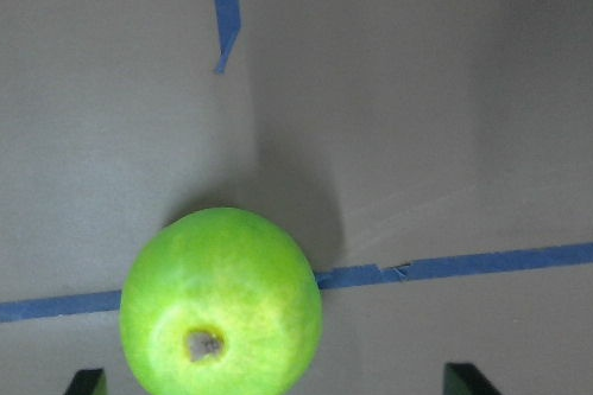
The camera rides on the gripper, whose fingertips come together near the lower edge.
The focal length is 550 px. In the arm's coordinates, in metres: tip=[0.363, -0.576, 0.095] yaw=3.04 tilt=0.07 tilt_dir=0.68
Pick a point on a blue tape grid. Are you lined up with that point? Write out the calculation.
Blue tape grid: pixel (578, 254)
Going straight down, the gripper lands at: (269, 331)
Error right in the picture ≈ 0.138 m
Error up in the picture ≈ 0.007 m
Picture right, in the arm's axes = (cos(yaw), sin(yaw)) = (cos(3.04), sin(3.04)) = (-0.995, 0.101)
Picture up, in the arm's axes = (-sin(yaw), cos(yaw)) = (-0.101, -0.995)
Move = error right × picture right + error up × picture up = 0.138 × (-0.995, 0.101) + 0.007 × (-0.101, -0.995) = (-0.138, 0.007) m
Target = tip + move = (0.363, -0.576) + (-0.138, 0.007) = (0.225, -0.569) m
Length of the move = √((-0.138)² + 0.007²) = 0.138 m
Lined up (within 0.02 m)? 0.138 ≥ 0.02, so no
